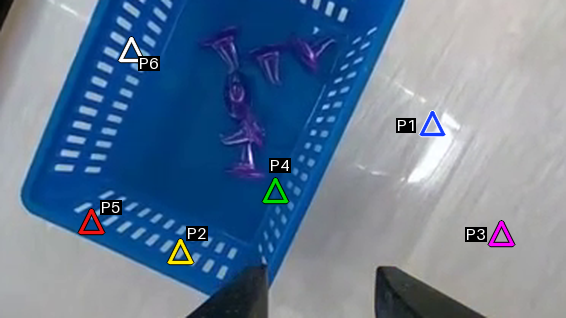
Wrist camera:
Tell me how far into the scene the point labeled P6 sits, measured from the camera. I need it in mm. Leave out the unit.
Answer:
233
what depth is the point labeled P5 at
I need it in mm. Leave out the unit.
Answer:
212
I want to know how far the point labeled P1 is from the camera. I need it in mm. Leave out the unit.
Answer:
260
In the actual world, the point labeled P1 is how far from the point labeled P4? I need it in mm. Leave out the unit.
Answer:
89
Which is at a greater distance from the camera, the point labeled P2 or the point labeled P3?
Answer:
point labeled P3
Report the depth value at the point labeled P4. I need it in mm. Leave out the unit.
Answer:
254
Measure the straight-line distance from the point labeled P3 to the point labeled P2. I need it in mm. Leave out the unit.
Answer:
167
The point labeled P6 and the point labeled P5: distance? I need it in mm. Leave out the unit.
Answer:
82
